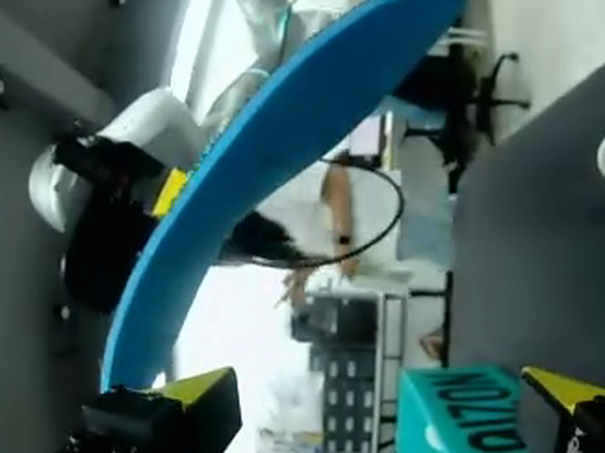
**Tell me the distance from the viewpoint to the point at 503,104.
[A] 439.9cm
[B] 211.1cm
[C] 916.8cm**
B

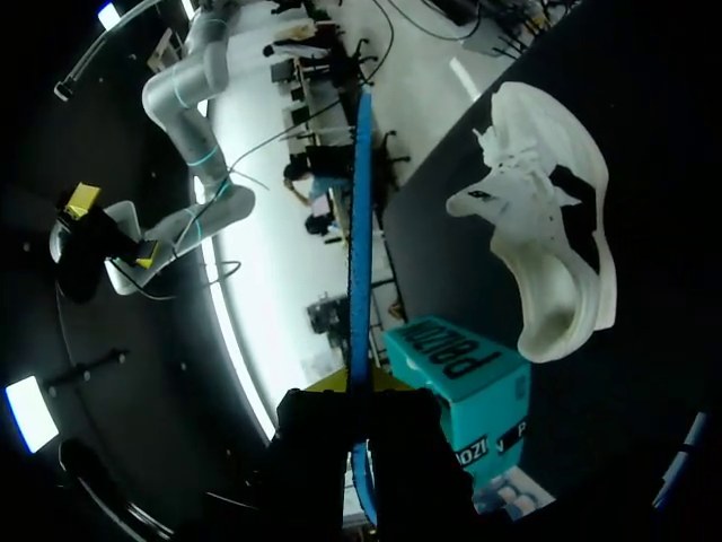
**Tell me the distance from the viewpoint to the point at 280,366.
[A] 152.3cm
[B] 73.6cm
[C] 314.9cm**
C

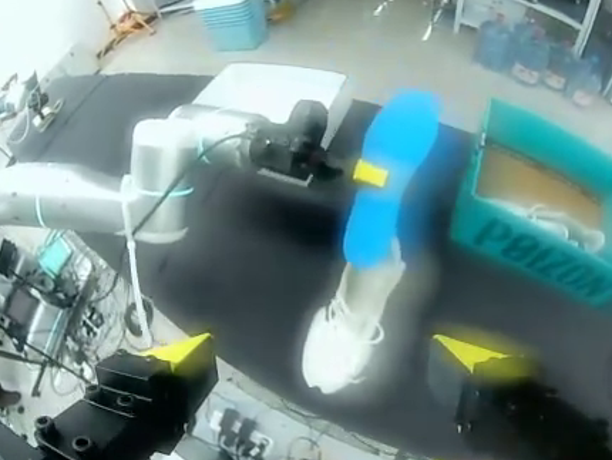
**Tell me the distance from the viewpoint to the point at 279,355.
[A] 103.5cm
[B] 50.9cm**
B

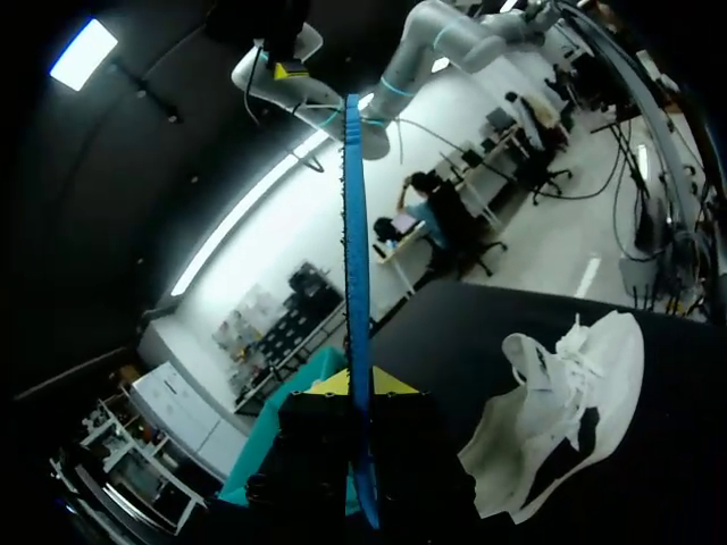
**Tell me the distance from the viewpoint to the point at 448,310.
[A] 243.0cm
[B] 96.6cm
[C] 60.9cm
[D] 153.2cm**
C

